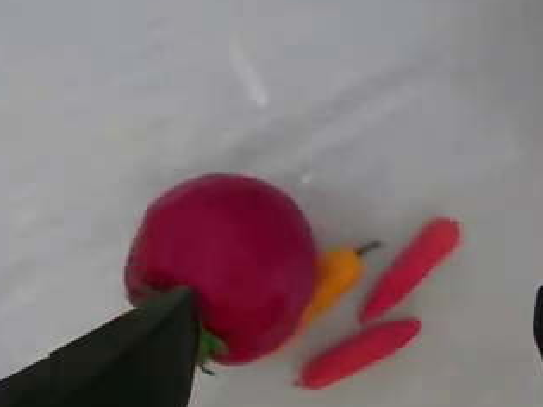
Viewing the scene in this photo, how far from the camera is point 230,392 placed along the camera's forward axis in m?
0.237

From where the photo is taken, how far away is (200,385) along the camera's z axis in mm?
237

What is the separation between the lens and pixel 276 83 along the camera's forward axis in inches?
9.47

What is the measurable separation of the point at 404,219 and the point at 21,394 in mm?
191

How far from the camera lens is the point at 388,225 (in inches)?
9.35

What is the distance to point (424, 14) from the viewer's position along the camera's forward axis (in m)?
0.240

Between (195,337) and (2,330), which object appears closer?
(195,337)

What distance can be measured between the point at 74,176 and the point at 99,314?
0.059 metres

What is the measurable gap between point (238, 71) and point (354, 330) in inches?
4.75

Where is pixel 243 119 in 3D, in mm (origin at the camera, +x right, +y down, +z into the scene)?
(-11, -35, 240)

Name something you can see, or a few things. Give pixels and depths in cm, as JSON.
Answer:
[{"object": "tomato", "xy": [226, 266], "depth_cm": 17.5}]

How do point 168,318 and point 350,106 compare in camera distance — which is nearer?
point 168,318

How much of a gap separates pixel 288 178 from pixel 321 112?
3.1cm

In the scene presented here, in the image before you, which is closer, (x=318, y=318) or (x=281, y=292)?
(x=281, y=292)

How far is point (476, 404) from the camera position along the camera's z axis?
234 mm

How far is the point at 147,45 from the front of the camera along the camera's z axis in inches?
9.53

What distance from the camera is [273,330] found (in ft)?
0.608

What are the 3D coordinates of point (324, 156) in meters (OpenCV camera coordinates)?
(0.023, -0.020, 0.239)
